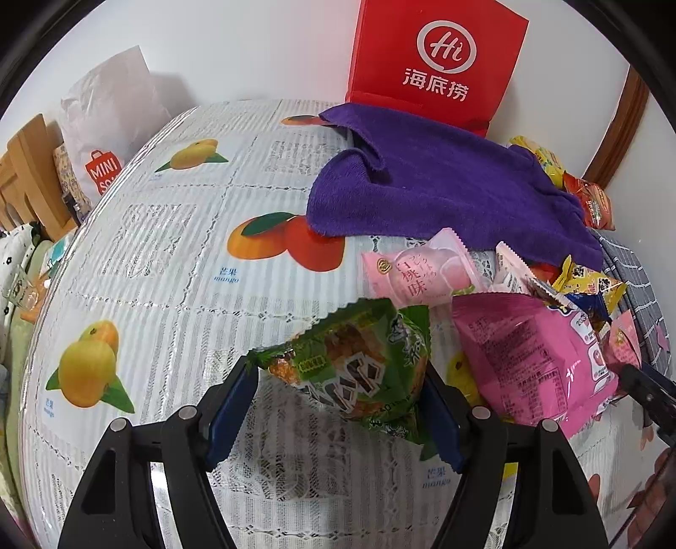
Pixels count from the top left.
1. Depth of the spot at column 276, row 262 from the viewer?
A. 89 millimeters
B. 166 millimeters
B.
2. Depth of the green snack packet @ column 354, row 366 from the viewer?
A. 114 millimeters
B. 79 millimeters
B.
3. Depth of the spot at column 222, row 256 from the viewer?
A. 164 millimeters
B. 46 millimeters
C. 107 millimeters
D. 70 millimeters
A.
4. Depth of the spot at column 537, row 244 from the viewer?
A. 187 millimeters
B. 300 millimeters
A.
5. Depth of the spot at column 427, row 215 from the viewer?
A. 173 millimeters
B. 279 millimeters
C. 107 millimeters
A.
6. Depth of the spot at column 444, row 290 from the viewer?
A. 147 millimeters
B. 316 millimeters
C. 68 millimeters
A.
